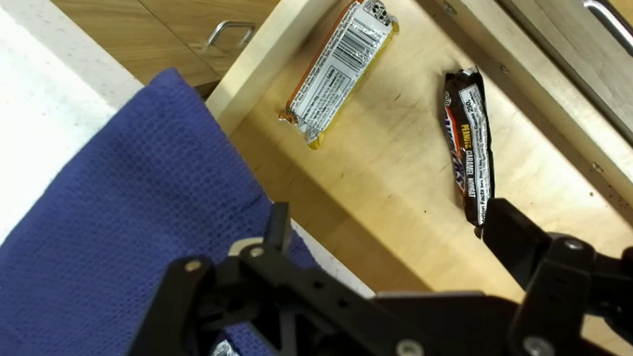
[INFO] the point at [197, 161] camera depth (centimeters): 19
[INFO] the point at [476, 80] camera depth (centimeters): 27
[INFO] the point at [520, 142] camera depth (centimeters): 30
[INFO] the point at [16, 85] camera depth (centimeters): 19
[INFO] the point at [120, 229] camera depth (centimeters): 21
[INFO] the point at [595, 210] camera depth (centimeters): 31
